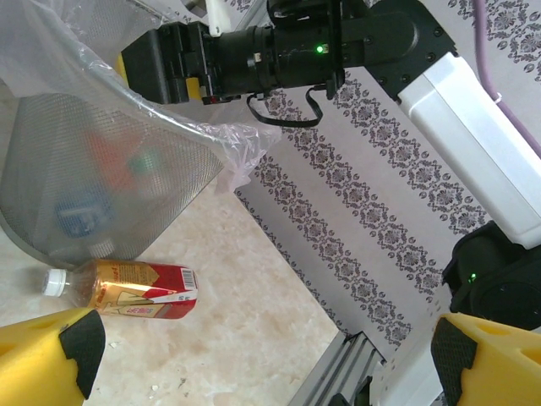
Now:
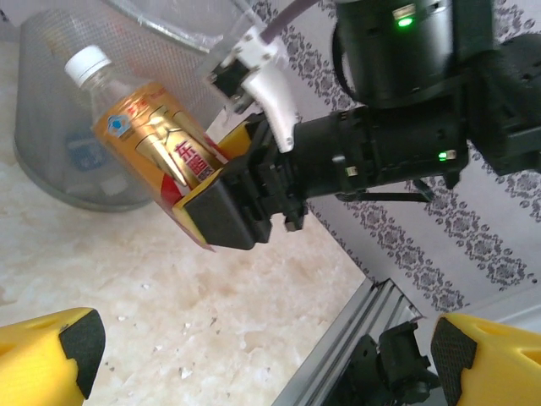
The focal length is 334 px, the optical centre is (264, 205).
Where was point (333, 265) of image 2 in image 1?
[307, 318]
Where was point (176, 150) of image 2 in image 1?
moved
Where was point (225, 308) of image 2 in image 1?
[195, 367]
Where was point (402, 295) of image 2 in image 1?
[374, 349]
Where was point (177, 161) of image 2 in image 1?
moved
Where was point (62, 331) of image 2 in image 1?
on the gripper
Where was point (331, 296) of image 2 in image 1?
[304, 351]
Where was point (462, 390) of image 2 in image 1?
on the gripper
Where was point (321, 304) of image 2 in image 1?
[294, 361]
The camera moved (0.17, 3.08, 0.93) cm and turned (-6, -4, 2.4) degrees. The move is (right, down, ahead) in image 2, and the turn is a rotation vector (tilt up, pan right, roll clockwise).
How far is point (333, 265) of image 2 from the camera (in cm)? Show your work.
Match in image 1: (307, 318)
Lens distortion: small
With the camera's turn undone = (307, 318) rotated by (6, 4, -2.4) degrees = (333, 279)
Shift in y = 279 - 265 = 14 px
Pixels from centre = 279 - 205 = 74 px
Depth = (focal length · move down - pixels from centre · move ahead) / shift = (334 · 3.08 - 74 · 0.93) / 14 = (1028.72 - 68.82) / 14 = 959.9 / 14 = 68.6 cm
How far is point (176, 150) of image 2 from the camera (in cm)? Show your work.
Match in image 1: it moved, so can't triangulate
Estimated depth ≈ 25.3 cm
